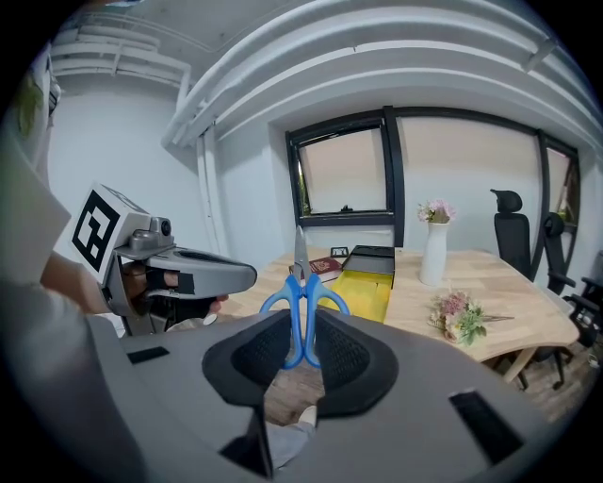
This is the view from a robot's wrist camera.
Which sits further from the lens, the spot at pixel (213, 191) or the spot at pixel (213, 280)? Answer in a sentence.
The spot at pixel (213, 191) lies farther out.
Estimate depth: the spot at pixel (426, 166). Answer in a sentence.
That's 831 millimetres.
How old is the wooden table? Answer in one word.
Unknown
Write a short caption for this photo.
A gripper holds a pair of scissors near a wooden table with flowers and a vase.
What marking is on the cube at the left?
It has a blocky black-and-white square marker, like a fiducial tag.
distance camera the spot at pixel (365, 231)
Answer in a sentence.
It's roughly 1199 millimetres from the lens.
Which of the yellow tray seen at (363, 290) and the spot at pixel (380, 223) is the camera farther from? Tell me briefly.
Looks like the spot at pixel (380, 223).
